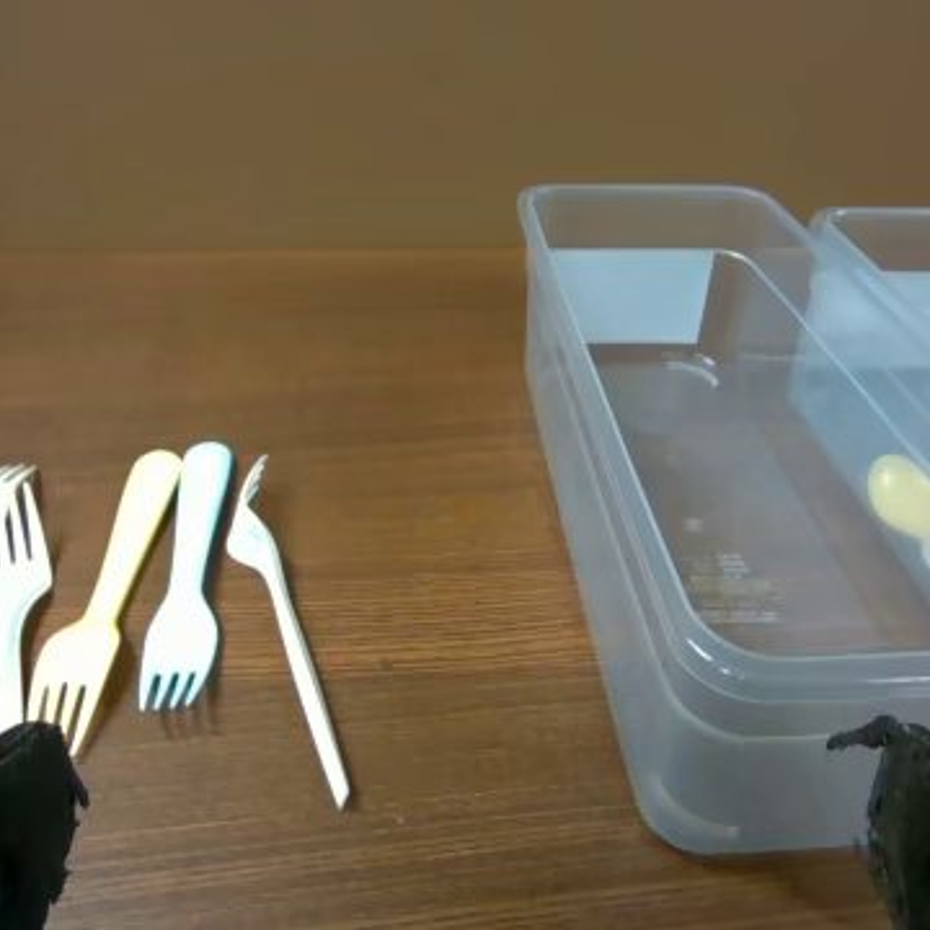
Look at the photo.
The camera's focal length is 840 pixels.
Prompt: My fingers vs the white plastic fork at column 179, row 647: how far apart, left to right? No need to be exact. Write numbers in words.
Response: one hundred six millimetres left

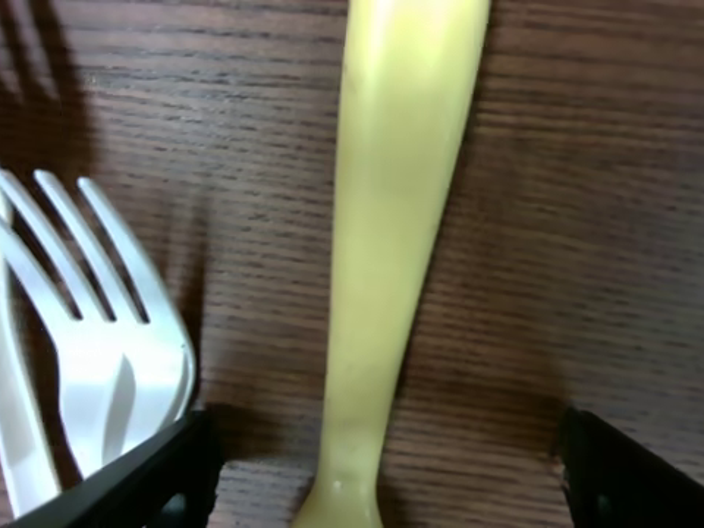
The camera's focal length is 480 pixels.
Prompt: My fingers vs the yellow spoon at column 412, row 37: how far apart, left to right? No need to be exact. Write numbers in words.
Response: four millimetres right

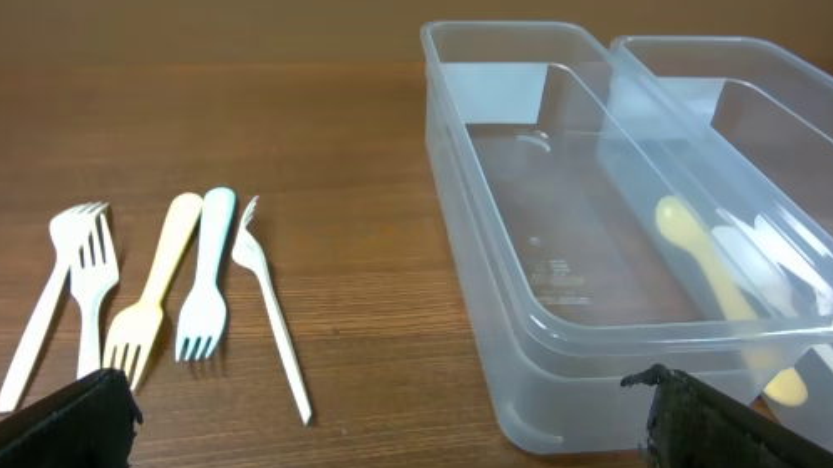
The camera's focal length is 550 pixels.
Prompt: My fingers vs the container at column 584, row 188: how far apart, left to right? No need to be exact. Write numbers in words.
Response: one hundred forty-eight millimetres right

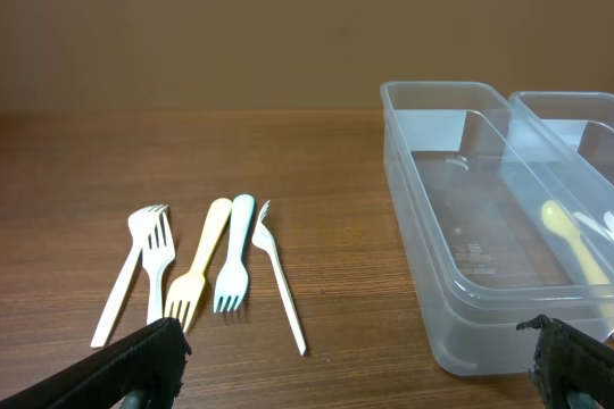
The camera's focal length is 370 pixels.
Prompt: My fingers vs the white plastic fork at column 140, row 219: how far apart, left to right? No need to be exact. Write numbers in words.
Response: two hundred eleven millimetres left

